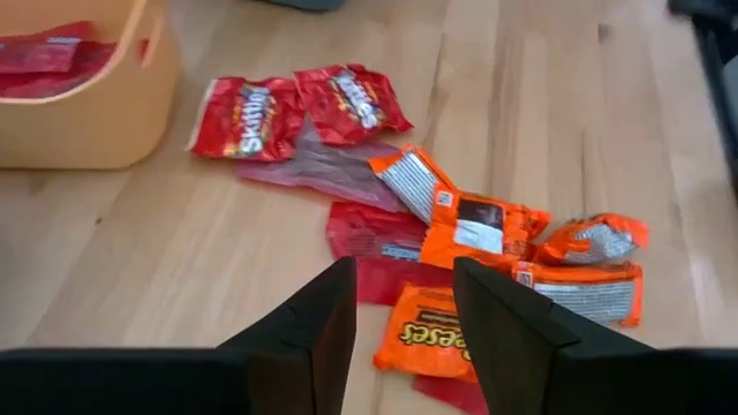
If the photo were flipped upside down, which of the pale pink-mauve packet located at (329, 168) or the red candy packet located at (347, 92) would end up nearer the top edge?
the pale pink-mauve packet
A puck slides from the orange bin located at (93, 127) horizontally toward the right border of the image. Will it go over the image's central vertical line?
yes
